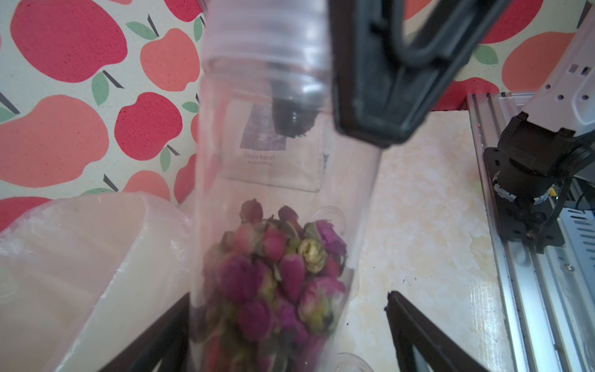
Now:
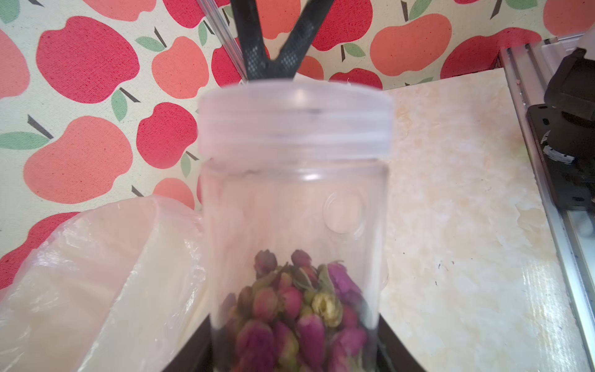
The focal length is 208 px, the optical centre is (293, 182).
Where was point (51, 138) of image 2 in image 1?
[17, 113]
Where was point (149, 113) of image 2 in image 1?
[132, 101]
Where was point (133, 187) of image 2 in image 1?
[105, 176]
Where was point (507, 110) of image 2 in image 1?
[468, 148]
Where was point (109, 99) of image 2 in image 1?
[89, 81]
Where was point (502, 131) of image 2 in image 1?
[463, 166]
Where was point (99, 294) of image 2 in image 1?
[62, 289]
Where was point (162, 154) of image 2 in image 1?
[141, 145]
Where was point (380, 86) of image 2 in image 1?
hidden
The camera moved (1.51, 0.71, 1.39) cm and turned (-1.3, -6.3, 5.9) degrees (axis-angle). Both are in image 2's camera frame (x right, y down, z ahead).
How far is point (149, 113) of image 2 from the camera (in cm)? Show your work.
Same point in image 1: (132, 101)
Lens distortion: small
With the camera's turn undone = (132, 101) rotated by (1.3, 6.3, -5.9) degrees = (158, 117)
Parallax in x = 158 − 149 = 9 px, too small to triangulate
Depth ≈ 54.9 cm
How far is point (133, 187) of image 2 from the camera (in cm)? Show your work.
Same point in image 1: (105, 176)
Lens distortion: small
With the camera's turn undone = (105, 176) rotated by (1.3, 6.3, -5.9) degrees = (143, 189)
Parallax in x = 143 − 133 = 10 px
Pixels from centre = 143 − 293 = -150 px
Depth = (focal length × move right − pixels from centre × move ahead) ÷ parallax = (208 × 1.51 − (-150) × 1.39) ÷ 10 = (314.08 − (-208.5)) ÷ 10 = 522.58 ÷ 10 = 52.3 cm
